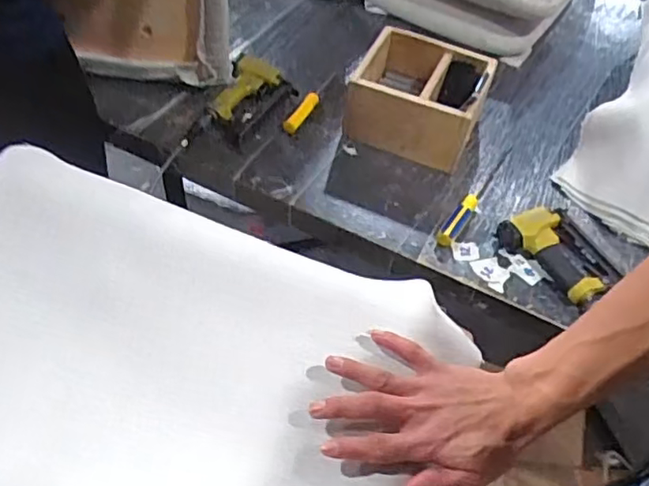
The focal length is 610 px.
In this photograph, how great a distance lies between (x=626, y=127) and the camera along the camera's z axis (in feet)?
3.368

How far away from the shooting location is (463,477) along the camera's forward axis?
18.21 inches

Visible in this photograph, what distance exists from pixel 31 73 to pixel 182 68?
268mm

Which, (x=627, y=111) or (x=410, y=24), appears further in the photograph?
(x=410, y=24)

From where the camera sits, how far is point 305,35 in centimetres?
144.7

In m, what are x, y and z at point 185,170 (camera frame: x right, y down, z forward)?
(-0.258, -0.135, 1.133)

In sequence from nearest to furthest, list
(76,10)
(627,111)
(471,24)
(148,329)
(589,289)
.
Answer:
(148,329) < (589,289) < (627,111) < (76,10) < (471,24)

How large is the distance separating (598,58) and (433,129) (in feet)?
1.876

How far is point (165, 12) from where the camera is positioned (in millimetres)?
1094

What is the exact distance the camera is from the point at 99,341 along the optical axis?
1.816 ft

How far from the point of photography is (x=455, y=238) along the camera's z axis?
0.990 metres

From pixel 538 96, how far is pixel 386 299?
2.704ft

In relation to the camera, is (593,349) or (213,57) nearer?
(593,349)

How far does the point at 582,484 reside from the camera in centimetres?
121.7

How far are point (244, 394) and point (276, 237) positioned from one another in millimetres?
519

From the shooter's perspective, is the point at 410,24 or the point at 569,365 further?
the point at 410,24

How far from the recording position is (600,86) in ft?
4.301

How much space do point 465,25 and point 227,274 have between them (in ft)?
3.108

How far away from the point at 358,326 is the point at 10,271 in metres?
0.333

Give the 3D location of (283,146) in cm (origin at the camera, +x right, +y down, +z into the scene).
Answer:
(-7.6, -17.8, 112.2)

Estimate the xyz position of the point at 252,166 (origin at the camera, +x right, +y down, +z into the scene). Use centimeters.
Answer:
(-12.7, -13.6, 107.9)

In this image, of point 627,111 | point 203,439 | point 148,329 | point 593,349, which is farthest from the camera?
point 627,111

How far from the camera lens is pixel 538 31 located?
1290mm
